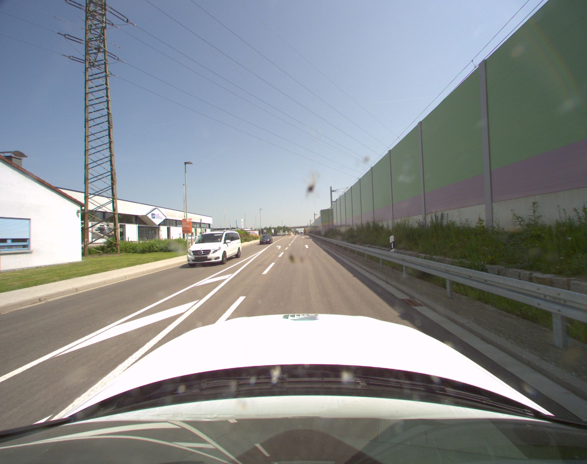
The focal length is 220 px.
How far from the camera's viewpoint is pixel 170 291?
643cm

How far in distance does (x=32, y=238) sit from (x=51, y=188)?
3164mm

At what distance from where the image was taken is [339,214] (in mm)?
34567

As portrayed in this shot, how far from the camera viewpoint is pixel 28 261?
12.4 meters

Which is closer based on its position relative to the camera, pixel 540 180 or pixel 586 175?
pixel 586 175

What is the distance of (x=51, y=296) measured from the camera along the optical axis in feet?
21.5

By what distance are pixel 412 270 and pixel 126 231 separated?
41.8 meters

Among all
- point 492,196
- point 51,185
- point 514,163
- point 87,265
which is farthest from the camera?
point 51,185

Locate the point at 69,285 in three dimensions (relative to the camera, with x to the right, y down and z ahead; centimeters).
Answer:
(-799, 189, 769)

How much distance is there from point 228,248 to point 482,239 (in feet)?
38.2

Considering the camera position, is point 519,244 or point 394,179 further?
point 394,179

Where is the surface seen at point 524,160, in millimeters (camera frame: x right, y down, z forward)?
(6128, -1868, 5929)

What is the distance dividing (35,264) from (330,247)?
807 inches

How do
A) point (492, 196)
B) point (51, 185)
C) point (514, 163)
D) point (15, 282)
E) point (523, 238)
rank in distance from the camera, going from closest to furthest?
1. point (523, 238)
2. point (514, 163)
3. point (492, 196)
4. point (15, 282)
5. point (51, 185)

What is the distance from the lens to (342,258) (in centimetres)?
1277

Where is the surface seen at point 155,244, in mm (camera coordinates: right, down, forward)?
(-14554, 1399, 22509)

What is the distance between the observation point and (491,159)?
6.92 metres

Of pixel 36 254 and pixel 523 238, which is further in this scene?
pixel 36 254

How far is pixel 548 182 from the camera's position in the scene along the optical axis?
538 cm

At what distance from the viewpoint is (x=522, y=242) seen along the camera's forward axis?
532cm

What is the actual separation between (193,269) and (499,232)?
40.2 ft

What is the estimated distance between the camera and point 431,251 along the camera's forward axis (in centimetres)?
819

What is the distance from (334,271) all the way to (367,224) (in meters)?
10.7
